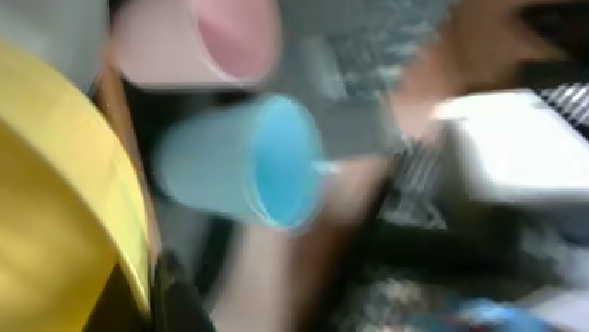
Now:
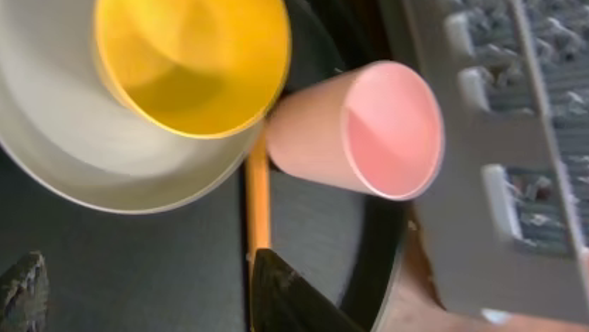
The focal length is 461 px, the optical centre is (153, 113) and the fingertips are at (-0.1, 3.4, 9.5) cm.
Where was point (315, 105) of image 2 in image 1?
[156, 3]
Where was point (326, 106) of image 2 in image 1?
[169, 2]
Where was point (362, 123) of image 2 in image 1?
[203, 15]
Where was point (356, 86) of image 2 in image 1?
out of view
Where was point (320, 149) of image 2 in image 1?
[169, 50]
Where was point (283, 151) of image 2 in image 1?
[134, 64]
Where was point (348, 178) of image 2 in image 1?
[202, 73]
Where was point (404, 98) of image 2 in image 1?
out of view
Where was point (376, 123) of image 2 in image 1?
[217, 12]
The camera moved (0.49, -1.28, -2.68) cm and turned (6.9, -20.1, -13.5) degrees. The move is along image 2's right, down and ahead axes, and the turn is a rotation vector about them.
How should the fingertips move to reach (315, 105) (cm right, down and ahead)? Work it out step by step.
Same point in image 1: (156, 3)
Lens distortion: small
With the camera's turn undone = (156, 3) rotated by (-6.9, 20.1, 13.5) degrees = (343, 78)
Shift in x = 343 - 315 = 28 px
Pixels from centre = 343 - 153 = 190 px
Depth = (focal length * move right - pixels from centre * move ahead) / shift = (461 * 0.49 - 190 * (-2.68)) / 28 = (225.89 - (-509.2)) / 28 = 735.09 / 28 = 26.3 cm
Right of the camera = (x - centre x) * depth / focal length = (315 - 153) * 26.3 / 461 = 9.2 cm
Down from the camera = (y - centre y) * depth / focal length = (105 - 113) * 26.3 / 461 = -0.5 cm
Offset = (right, down, depth) - fingertips = (9.2, -0.5, 26.3) - (-0.1, 3.4, 9.5) = (9.3, -3.9, 16.8) cm
Between the fingers? no
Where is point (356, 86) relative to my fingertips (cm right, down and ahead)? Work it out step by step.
Same point in image 1: out of view, so can't triangulate
Estimated depth ≈ 24.7 cm
Right of the camera = (x - centre x) * depth / focal length = (356 - 153) * 24.7 / 461 = 10.9 cm
Down from the camera = (y - centre y) * depth / focal length = (86 - 113) * 24.7 / 461 = -1.4 cm
Offset = (right, down, depth) - fingertips = (10.9, -1.4, 24.7) - (-0.1, 3.4, 9.5) = (11.0, -4.8, 15.2) cm
Between the fingers? no
